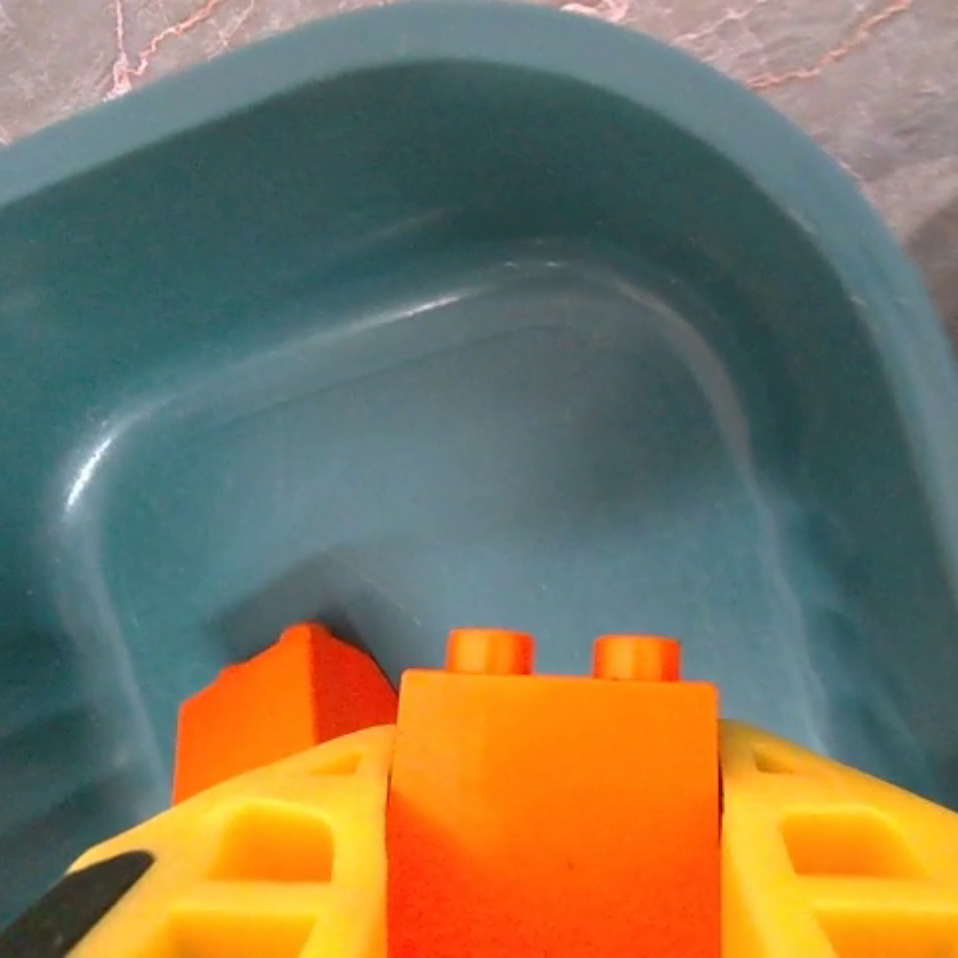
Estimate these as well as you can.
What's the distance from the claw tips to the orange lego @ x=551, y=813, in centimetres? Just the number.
2.5
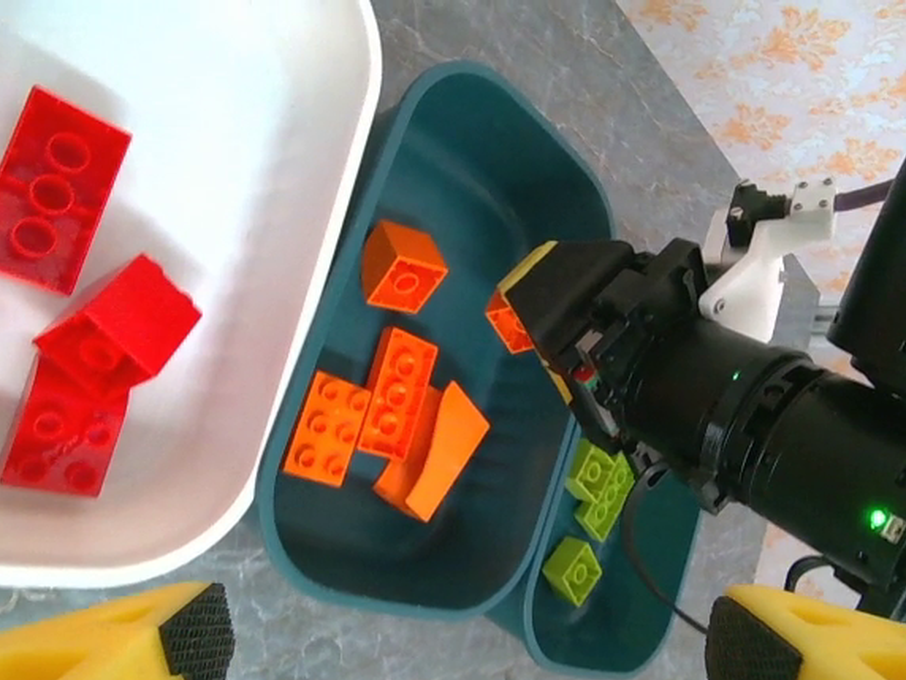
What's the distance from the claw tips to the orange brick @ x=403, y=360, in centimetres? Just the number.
23.9
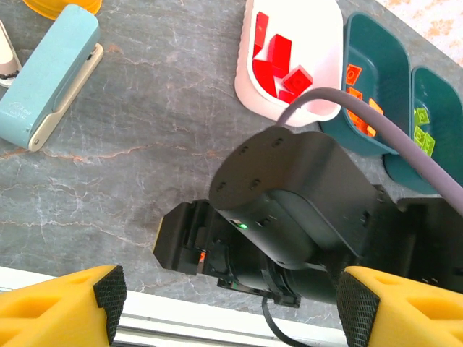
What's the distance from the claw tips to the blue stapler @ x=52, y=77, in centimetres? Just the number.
27.2
